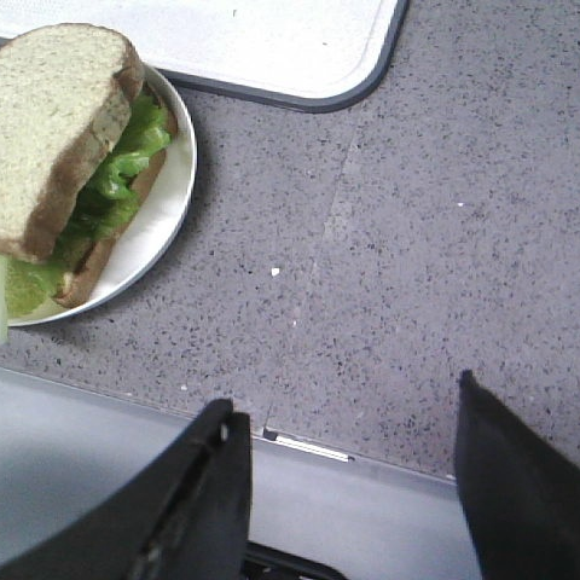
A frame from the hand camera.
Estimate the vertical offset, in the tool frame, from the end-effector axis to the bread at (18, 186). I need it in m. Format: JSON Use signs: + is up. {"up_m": 0.011}
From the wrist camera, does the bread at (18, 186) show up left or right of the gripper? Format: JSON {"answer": "left"}
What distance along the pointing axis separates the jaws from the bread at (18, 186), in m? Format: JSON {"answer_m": 0.182}
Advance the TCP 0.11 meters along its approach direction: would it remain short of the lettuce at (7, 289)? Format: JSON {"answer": true}
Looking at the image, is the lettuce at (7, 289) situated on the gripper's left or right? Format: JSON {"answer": "left"}
